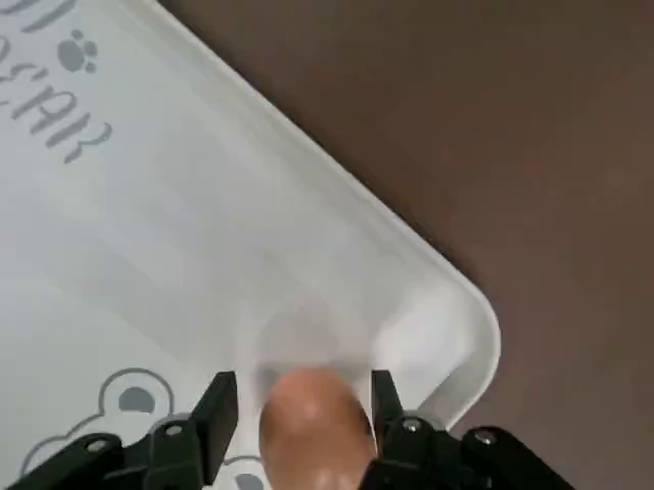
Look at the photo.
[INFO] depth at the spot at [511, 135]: 16.6 cm
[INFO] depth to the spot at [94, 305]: 16.4 cm
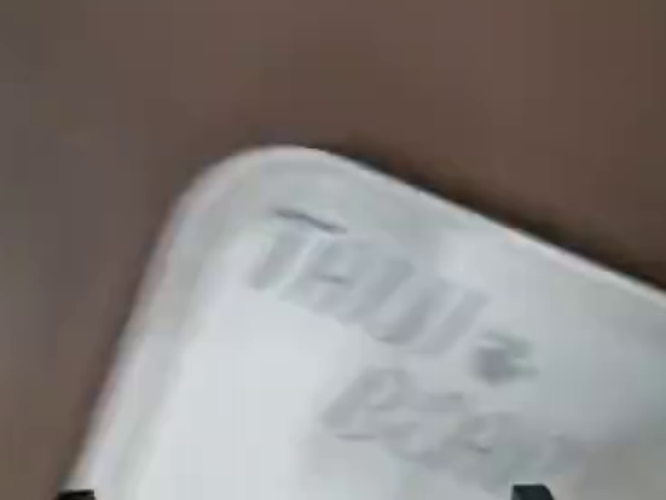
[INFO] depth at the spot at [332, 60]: 19.5 cm
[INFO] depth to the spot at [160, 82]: 20.0 cm
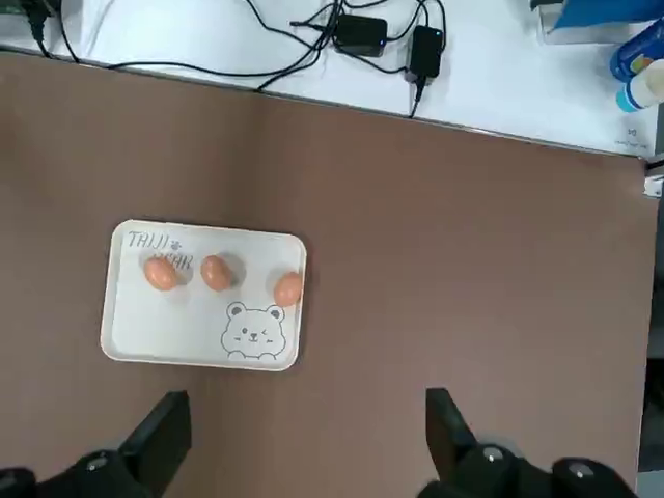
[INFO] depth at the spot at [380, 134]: 69.1 cm
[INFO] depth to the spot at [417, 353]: 67.5 cm
